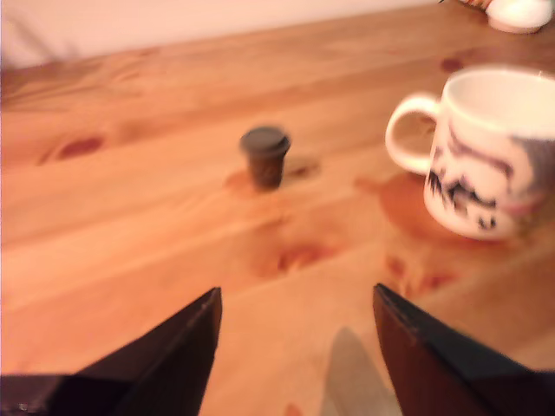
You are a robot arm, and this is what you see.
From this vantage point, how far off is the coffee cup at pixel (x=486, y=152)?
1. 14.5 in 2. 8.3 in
2.

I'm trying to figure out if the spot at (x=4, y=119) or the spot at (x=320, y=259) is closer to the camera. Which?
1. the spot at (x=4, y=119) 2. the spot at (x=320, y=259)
2.

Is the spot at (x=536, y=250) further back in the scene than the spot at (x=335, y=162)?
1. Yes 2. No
2.

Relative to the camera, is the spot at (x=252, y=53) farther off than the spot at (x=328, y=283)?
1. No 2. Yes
2.

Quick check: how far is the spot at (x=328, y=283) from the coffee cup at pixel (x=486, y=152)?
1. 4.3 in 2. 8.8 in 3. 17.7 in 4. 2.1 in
1.

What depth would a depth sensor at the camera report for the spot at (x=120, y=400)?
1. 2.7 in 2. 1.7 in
1.

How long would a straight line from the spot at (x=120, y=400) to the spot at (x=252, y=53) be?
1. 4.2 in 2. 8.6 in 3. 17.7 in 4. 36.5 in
3.

